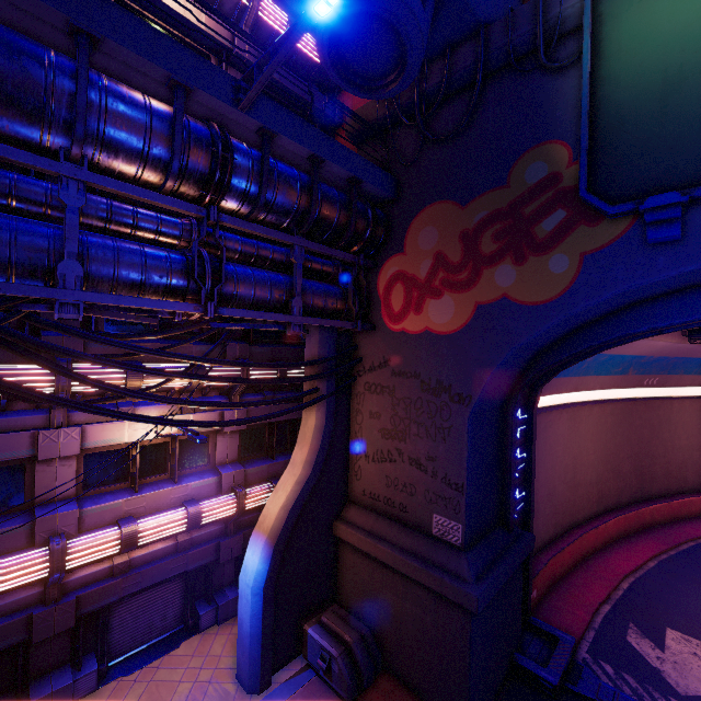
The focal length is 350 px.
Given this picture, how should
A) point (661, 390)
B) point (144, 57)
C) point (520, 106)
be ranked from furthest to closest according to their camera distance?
1. point (661, 390)
2. point (520, 106)
3. point (144, 57)

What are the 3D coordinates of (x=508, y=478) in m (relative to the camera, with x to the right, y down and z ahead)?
(5.18, 4.18, 11.47)

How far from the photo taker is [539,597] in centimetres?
1432

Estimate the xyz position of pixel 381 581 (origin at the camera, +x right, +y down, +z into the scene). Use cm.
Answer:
(100, 739, 1123)

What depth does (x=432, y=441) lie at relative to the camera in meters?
10.6

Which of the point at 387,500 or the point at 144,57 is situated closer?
the point at 144,57

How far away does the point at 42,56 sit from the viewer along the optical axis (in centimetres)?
557

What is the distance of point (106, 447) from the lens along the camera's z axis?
10602 mm

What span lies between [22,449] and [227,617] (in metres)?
9.06

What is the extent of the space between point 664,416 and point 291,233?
86.2 ft

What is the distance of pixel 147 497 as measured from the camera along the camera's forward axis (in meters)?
10.9

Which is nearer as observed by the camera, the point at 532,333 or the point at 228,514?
the point at 532,333

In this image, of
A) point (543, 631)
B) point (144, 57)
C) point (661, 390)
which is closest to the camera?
point (144, 57)

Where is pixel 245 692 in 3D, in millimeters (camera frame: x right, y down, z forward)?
(-3033, 9926, 10164)

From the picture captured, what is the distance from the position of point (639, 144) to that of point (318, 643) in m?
15.0

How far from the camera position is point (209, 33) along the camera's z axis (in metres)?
12.1

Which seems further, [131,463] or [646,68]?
[131,463]

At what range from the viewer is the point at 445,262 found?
34.1ft

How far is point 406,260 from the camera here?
1135cm

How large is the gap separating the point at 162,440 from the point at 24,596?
15.8 ft

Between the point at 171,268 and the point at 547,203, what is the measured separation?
891cm

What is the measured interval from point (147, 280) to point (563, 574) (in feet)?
66.4

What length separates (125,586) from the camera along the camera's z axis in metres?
10.6
